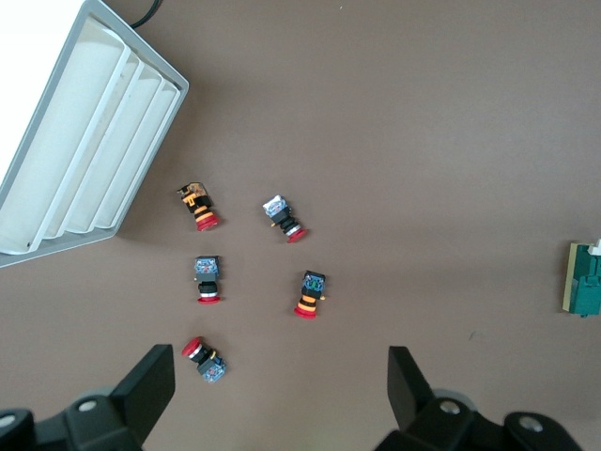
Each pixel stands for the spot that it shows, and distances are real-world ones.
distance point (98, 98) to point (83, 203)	15.4 centimetres
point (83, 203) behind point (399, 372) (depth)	35.2 centimetres
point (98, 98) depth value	39.8 centimetres
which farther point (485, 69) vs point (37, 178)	Point (485, 69)
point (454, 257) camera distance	63.6 centimetres
